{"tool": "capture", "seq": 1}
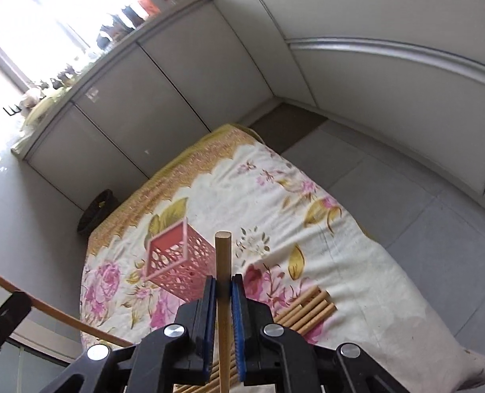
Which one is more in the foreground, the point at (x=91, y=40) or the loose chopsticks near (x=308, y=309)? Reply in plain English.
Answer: Measured from the camera, the closer of the point at (x=91, y=40) and the loose chopsticks near (x=308, y=309) is the loose chopsticks near (x=308, y=309).
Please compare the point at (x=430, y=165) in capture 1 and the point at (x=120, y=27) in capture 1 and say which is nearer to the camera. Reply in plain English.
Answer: Checking the point at (x=430, y=165) in capture 1 against the point at (x=120, y=27) in capture 1, the one with less depth is the point at (x=430, y=165) in capture 1.
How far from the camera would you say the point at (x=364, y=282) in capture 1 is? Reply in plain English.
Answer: The scene depth at the point at (x=364, y=282) in capture 1 is 24.6cm.
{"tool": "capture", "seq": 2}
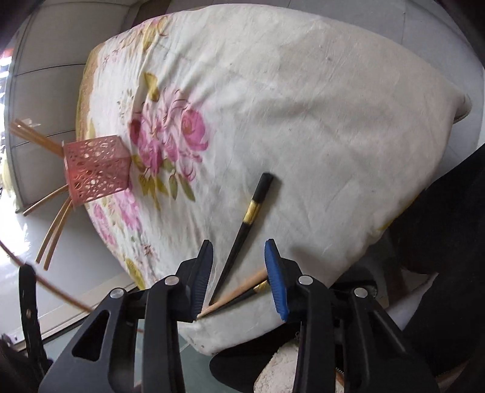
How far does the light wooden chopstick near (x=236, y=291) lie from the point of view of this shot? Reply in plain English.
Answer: The light wooden chopstick near (x=236, y=291) lies at roughly 17.4cm from the camera.
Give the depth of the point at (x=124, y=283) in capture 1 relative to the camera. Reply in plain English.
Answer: The point at (x=124, y=283) in capture 1 has a depth from the camera of 47.6cm.
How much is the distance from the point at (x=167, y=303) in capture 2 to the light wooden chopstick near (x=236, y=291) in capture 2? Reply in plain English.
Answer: Between the point at (x=167, y=303) in capture 2 and the light wooden chopstick near (x=236, y=291) in capture 2, the distance is 12.5cm.
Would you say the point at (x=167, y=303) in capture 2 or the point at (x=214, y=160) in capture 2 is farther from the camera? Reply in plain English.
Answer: Between the point at (x=214, y=160) in capture 2 and the point at (x=167, y=303) in capture 2, the one that lies farther from the camera is the point at (x=214, y=160) in capture 2.
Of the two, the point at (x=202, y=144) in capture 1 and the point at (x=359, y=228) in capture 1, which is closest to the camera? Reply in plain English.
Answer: Of the point at (x=202, y=144) in capture 1 and the point at (x=359, y=228) in capture 1, the one in front from the camera's view is the point at (x=359, y=228) in capture 1.
